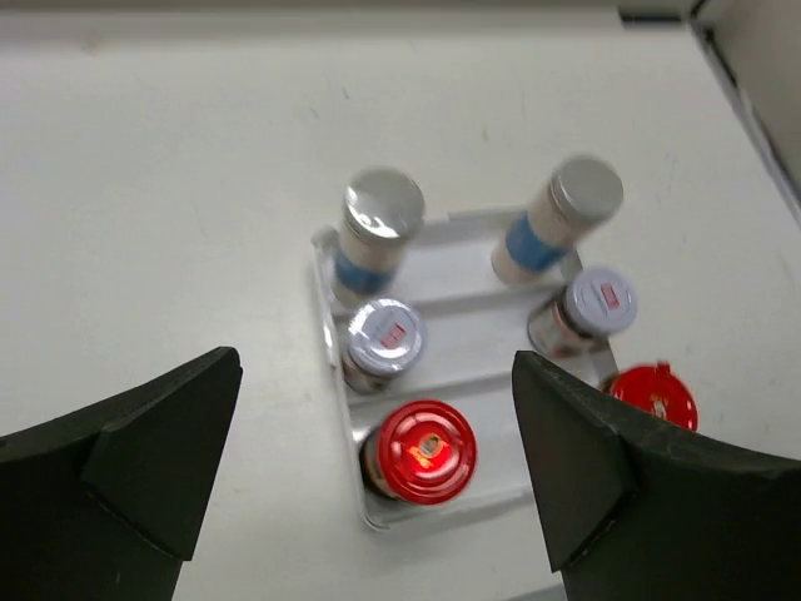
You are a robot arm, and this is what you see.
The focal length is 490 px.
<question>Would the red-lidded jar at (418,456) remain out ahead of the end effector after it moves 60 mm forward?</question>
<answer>Nope.</answer>
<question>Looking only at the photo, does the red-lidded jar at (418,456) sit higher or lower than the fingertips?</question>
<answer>Lower.</answer>
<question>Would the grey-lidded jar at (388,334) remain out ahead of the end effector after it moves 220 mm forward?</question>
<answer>Nope.</answer>
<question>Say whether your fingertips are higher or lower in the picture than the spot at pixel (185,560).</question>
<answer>Higher.</answer>
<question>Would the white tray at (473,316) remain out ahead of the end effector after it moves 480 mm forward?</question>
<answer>Nope.</answer>
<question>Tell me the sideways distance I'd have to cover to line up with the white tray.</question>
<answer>88 mm to the right.</answer>
